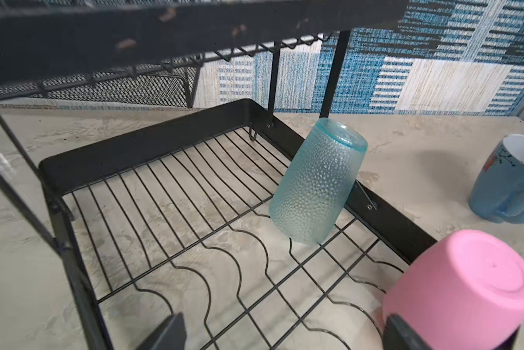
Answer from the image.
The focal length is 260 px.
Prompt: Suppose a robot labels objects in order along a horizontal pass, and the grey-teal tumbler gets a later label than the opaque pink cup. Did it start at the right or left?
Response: Right

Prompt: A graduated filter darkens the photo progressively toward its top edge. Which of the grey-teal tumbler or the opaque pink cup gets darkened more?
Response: The grey-teal tumbler

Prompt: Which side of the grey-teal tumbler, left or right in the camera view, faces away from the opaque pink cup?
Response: Left

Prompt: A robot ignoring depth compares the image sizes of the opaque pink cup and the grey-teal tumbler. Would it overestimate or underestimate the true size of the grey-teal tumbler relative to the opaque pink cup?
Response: Underestimate

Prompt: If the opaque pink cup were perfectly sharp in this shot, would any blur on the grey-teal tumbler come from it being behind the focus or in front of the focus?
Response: Behind the focus

